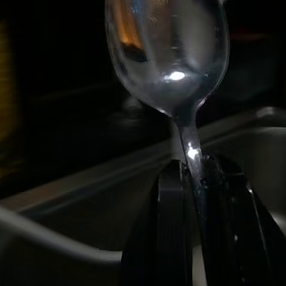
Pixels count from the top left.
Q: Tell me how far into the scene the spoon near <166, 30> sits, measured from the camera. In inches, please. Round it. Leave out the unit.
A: 5
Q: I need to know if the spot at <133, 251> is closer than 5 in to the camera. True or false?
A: true
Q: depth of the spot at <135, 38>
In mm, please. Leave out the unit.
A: 132
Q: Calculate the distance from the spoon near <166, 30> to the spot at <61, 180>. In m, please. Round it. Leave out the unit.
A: 0.29
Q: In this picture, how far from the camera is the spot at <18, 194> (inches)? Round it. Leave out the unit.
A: 14
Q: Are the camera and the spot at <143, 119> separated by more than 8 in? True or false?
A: true
